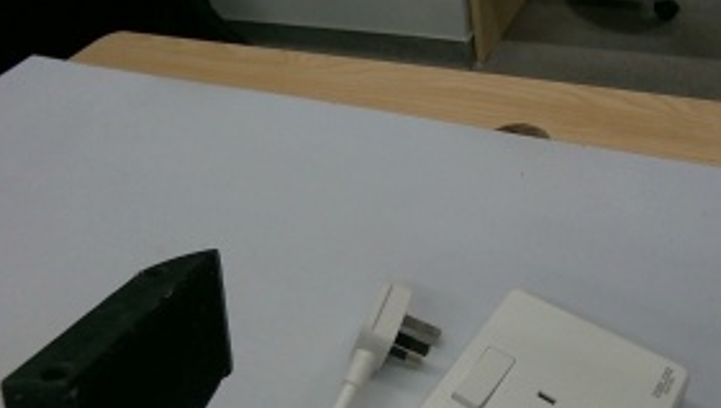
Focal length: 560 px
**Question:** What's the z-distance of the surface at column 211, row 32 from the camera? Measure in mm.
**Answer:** roughly 1574 millimeters

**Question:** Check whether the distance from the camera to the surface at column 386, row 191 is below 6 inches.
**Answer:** no

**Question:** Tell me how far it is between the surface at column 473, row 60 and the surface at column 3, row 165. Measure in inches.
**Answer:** roughly 51.6 inches

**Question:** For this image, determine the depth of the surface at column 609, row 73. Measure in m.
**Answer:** roughly 1.459 meters

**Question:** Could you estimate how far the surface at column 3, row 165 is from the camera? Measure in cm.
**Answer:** roughly 50.2 centimeters

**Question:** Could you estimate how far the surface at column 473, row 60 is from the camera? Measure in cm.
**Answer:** roughly 159.2 centimeters

